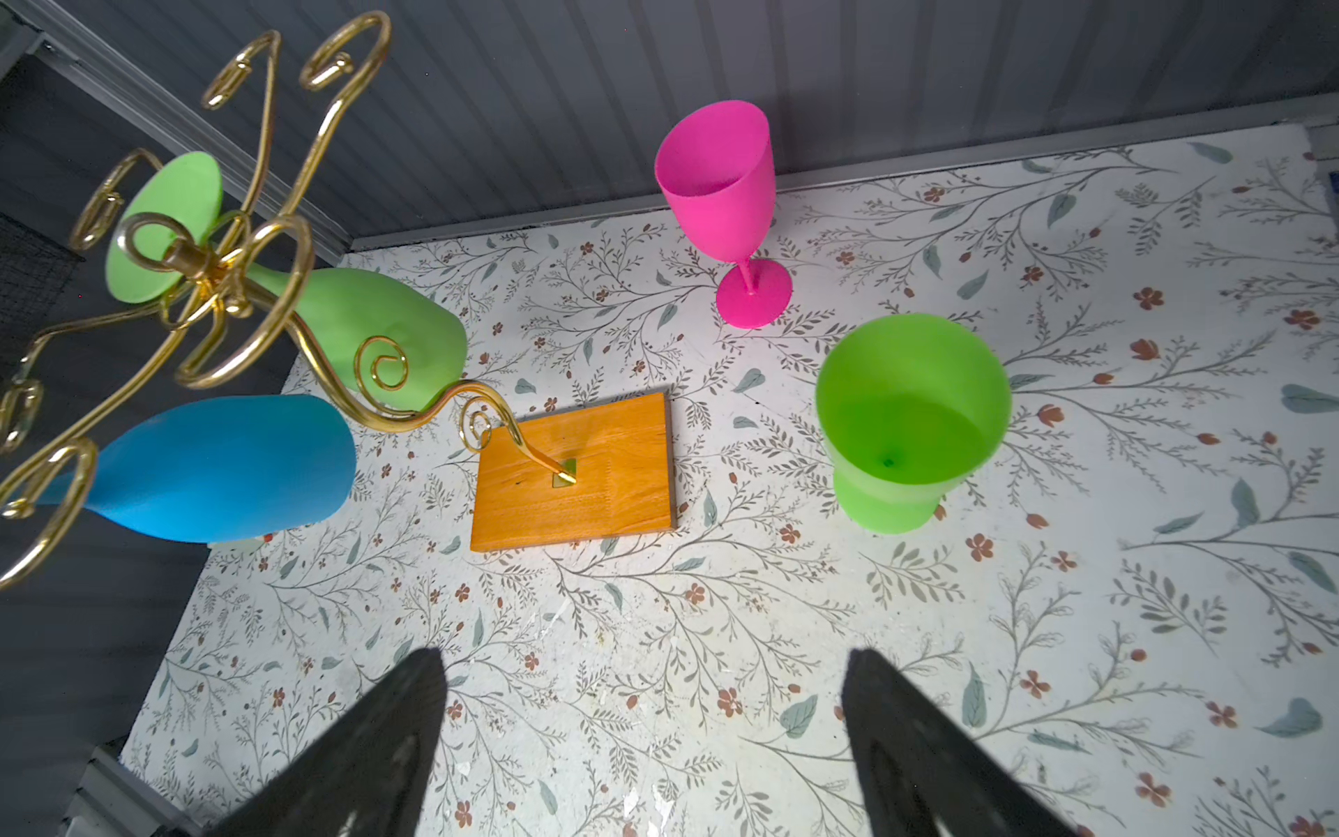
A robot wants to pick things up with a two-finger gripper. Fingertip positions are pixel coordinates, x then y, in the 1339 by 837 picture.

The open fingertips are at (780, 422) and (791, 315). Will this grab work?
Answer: No

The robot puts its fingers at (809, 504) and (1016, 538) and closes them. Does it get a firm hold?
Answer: No

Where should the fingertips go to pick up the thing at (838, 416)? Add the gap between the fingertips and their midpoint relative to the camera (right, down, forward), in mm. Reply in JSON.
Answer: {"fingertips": [[812, 448], [1008, 437]], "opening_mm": 90, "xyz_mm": [135, 17, 244]}

